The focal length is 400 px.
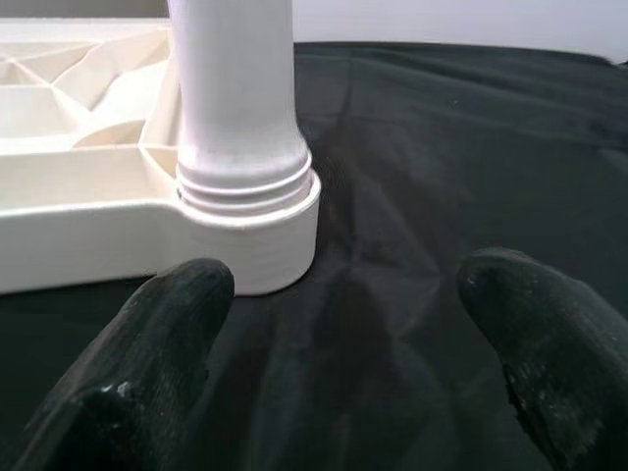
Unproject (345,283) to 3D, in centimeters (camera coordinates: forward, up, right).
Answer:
(17.5, -2.3, 1.4)

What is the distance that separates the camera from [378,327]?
0.157 metres

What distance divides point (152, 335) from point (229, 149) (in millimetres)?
81

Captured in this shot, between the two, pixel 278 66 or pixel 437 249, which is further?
pixel 437 249

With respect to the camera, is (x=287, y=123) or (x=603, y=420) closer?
(x=603, y=420)

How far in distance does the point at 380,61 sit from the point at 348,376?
1.303 ft

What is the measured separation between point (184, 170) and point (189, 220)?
0.018 metres

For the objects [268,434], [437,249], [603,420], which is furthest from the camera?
[437,249]

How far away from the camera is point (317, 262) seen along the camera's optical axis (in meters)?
0.185

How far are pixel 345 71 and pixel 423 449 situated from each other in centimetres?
38.7

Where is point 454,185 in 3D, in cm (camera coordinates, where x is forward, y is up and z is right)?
(24.7, 2.8, 8.7)

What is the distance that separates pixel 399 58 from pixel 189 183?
395mm

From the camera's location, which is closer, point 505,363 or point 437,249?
point 505,363

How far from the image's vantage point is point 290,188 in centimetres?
14.7

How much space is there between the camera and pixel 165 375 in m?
0.065

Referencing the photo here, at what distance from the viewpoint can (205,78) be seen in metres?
0.123

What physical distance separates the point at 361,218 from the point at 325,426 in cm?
11.4

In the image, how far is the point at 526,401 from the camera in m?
0.075

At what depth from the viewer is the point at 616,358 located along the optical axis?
6.0cm

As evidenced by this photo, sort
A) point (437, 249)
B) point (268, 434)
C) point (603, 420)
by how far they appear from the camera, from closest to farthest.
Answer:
point (603, 420), point (268, 434), point (437, 249)

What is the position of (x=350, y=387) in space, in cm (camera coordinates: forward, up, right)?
(13.6, -5.4, 1.3)

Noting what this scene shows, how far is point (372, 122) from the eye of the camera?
12.77 inches

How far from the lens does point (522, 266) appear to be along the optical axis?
8.1 centimetres
